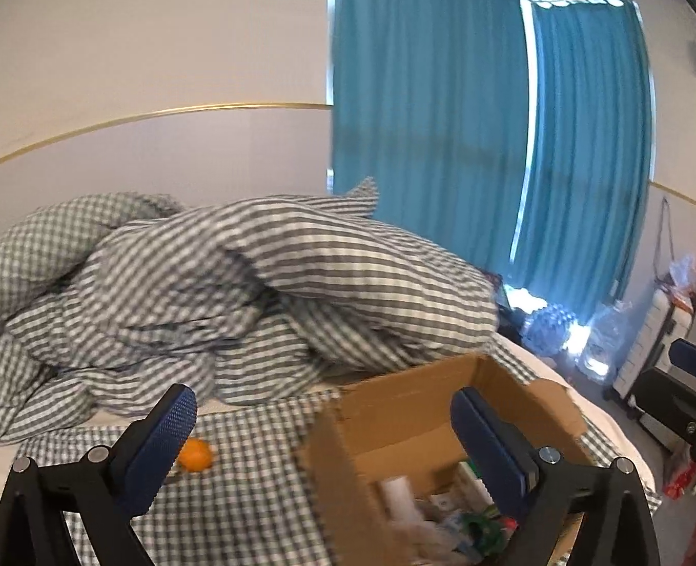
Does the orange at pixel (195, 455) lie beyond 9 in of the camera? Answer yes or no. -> yes
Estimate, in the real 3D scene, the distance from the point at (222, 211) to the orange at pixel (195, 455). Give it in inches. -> approx. 13.8 in
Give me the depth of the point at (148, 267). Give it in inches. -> approx. 15.0 in
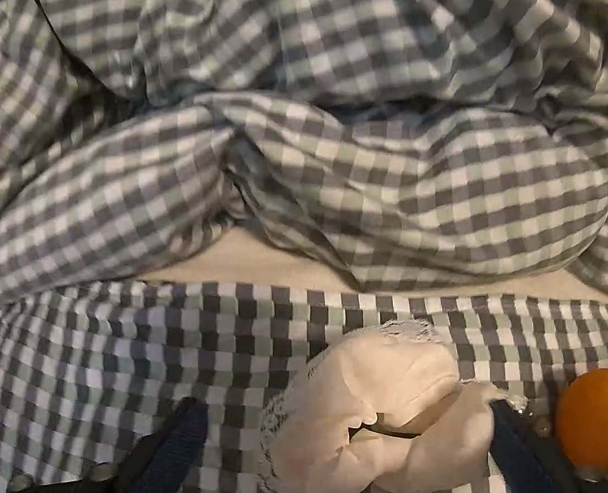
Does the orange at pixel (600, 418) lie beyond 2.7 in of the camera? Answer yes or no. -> yes
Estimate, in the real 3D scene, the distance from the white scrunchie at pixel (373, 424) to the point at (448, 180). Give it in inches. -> approx. 5.1 in
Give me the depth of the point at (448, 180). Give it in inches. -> approx. 6.6 in
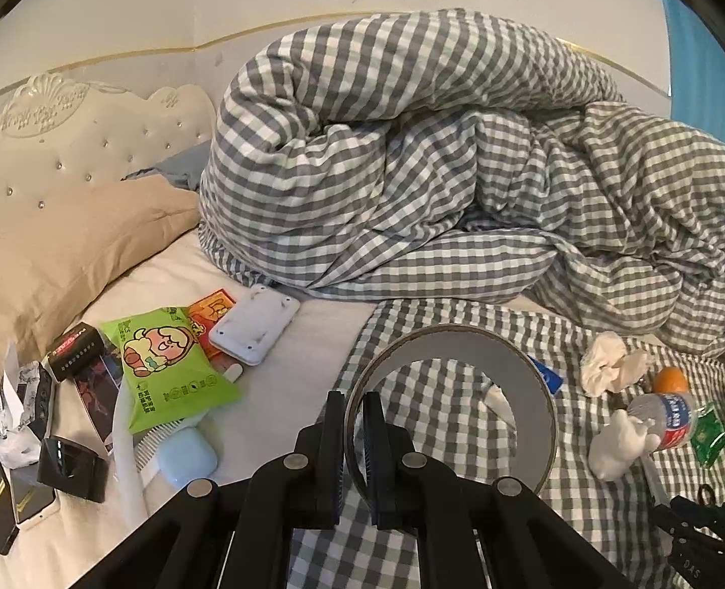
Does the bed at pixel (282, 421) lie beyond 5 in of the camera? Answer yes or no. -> yes
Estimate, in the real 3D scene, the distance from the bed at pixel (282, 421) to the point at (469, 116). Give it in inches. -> approx. 13.7 in
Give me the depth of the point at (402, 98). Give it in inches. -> approx. 9.2 in
